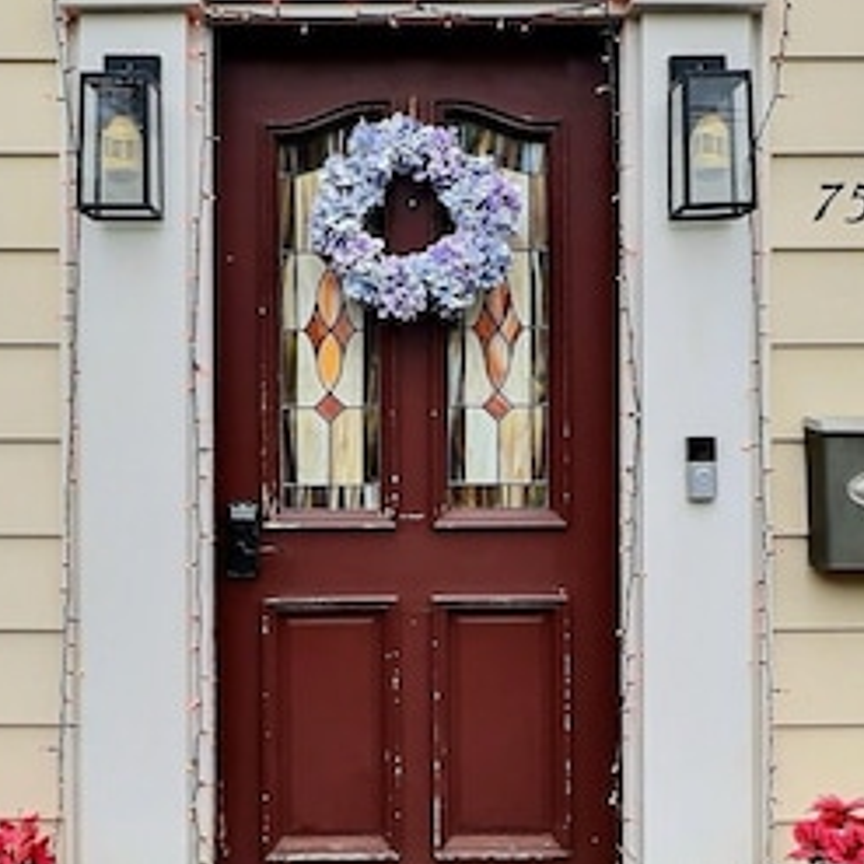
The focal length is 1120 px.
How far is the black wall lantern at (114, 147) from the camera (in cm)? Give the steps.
Edge pixels: (119, 56), (118, 220)
Real span ≈ 35.1 cm
Span in pixels = √((119 - 118)² + (220 - 56)²) = 164 px
Depth = focal length × real span / span in pixels = 1120 × 35.1 / 164 = 239.7 cm
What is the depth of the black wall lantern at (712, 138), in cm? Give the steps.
Edge pixels: (712, 56), (712, 220)
Real span ≈ 35.4 cm
Span in pixels = 220 - 56 = 164 px
Depth = focal length × real span / span in pixels = 1120 × 35.4 / 164 = 241.8 cm
